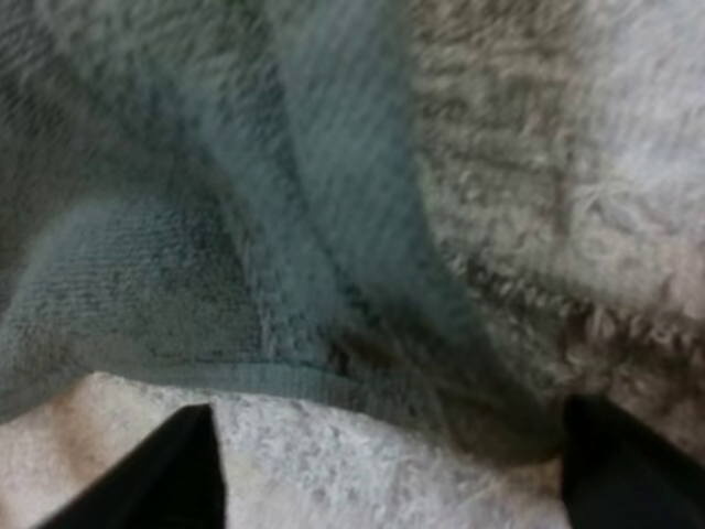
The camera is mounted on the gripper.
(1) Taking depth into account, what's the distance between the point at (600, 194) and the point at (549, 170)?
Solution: 0.9cm.
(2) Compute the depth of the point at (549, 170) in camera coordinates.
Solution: 10.4cm.
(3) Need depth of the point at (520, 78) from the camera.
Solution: 10.3cm.
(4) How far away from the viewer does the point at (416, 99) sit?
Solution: 11.0cm.
